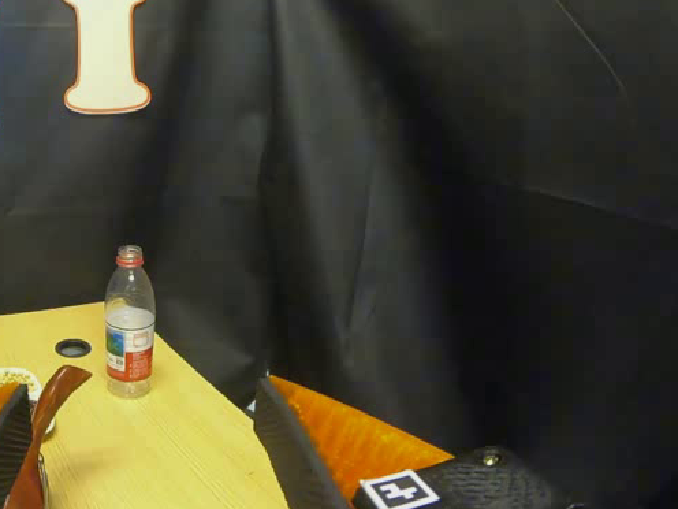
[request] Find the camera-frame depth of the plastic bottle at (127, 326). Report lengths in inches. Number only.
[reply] 17.8
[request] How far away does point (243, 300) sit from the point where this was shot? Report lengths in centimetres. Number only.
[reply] 91.1
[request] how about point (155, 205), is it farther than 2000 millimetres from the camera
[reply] No
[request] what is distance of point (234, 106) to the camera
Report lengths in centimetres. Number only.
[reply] 81.5
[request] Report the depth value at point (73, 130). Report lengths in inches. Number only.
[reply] 25.2
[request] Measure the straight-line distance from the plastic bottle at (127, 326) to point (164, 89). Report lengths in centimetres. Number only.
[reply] 56.1
